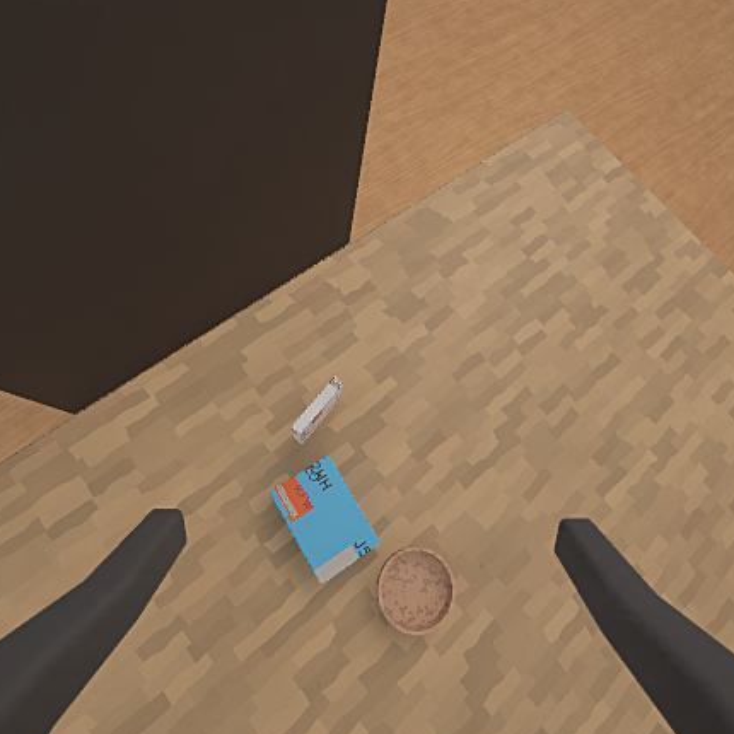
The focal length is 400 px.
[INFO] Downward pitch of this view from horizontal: 71 deg
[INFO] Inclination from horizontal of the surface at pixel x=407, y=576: 0 deg
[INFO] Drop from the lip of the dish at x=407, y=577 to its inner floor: 0.4 inches
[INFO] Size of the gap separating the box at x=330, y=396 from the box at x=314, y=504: 0.8 inches
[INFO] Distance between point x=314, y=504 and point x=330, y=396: 3.3 inches
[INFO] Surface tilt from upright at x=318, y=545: 90 deg
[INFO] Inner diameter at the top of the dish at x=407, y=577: 2.1 inches
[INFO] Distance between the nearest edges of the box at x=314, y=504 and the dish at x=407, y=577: 0.6 inches
